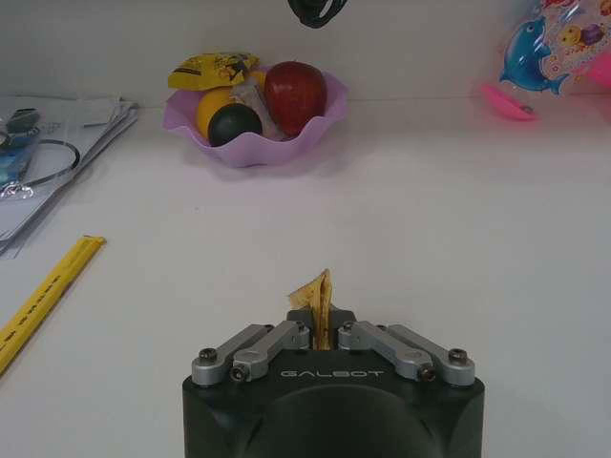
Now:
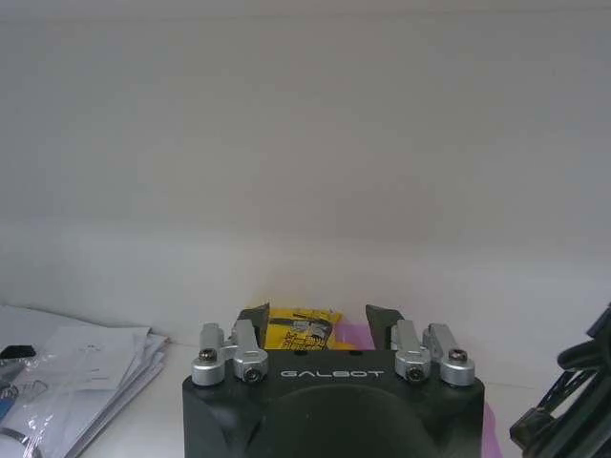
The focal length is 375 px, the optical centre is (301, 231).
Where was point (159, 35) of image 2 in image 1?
out of view
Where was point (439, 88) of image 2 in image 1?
out of view
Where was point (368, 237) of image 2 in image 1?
out of view
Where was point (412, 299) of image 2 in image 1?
[307, 39]
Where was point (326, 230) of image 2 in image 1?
out of view
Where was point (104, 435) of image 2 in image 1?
[108, 148]
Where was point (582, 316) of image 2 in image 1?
[420, 36]
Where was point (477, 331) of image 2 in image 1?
[354, 60]
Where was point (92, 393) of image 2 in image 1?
[91, 126]
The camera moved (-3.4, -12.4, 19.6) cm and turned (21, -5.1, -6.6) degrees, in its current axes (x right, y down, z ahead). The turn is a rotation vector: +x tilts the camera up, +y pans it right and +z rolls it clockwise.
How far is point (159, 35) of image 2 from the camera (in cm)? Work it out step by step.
In image 1: out of view, so can't triangulate
Estimated depth ≈ 31.1 cm
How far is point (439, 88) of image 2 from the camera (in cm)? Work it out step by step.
In image 1: out of view, so can't triangulate
Estimated depth ≈ 28.9 cm
